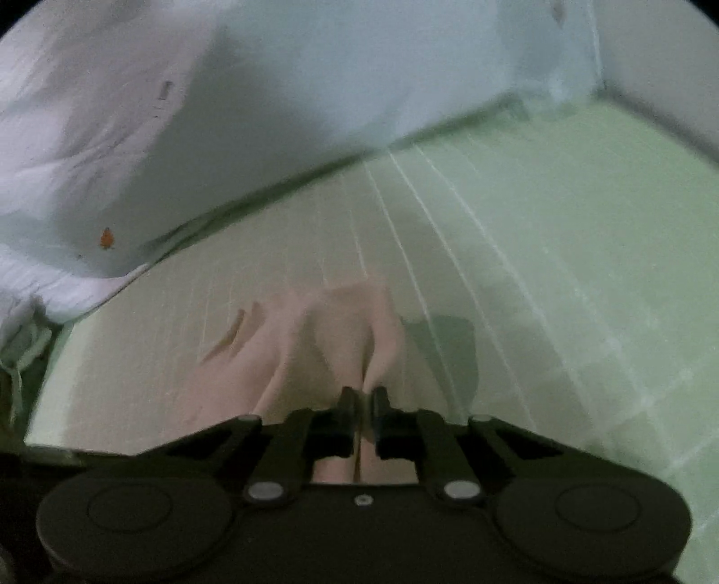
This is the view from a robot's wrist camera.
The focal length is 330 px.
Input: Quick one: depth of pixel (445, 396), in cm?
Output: 19.4 cm
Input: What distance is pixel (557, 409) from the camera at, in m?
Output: 0.160 m
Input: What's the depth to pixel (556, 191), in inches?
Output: 10.6 in
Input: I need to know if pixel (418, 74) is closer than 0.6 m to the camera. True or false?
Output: true
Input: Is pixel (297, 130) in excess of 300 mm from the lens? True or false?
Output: true
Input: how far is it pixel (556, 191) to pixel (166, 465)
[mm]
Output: 342 mm
